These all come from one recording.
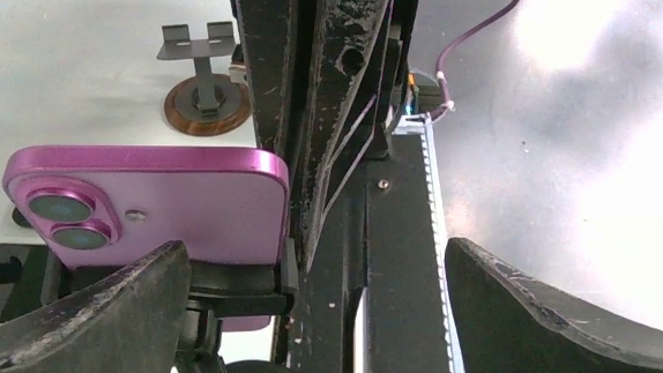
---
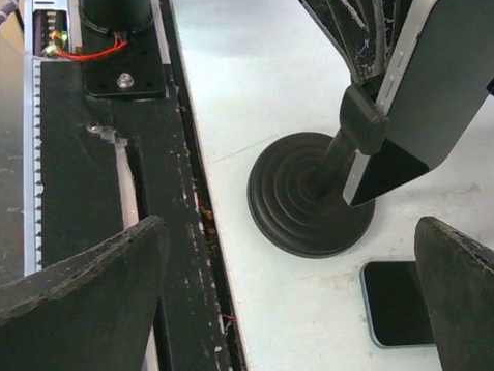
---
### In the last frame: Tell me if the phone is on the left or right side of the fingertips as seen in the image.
right

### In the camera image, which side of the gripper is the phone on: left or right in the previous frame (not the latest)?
left

